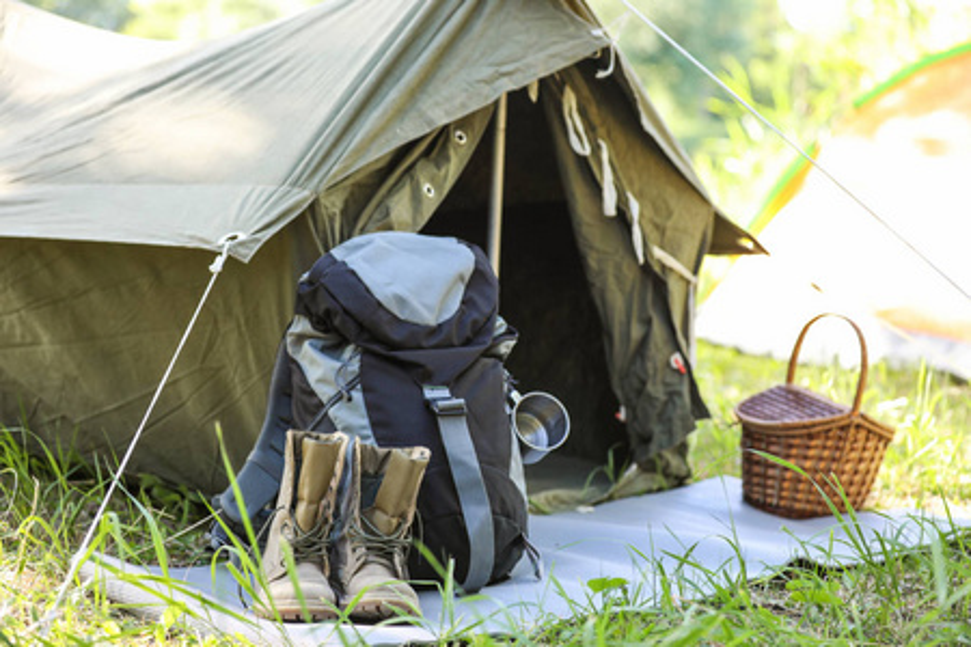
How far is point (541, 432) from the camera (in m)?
2.389
